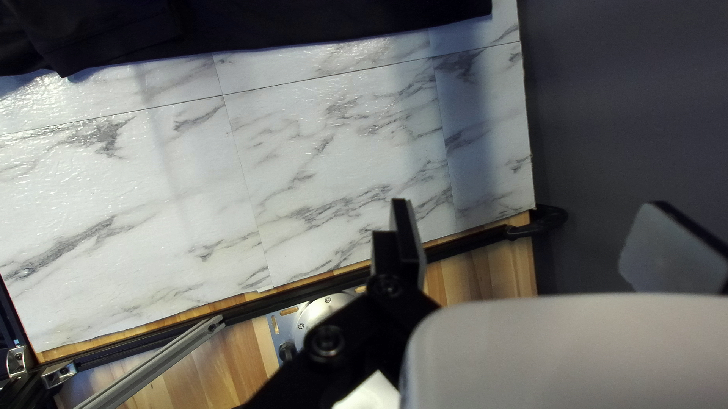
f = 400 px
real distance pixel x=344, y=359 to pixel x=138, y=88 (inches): 20
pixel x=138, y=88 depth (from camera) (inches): 19
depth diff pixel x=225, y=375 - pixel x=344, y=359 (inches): 20
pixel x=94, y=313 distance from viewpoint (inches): 20
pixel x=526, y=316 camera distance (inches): 3
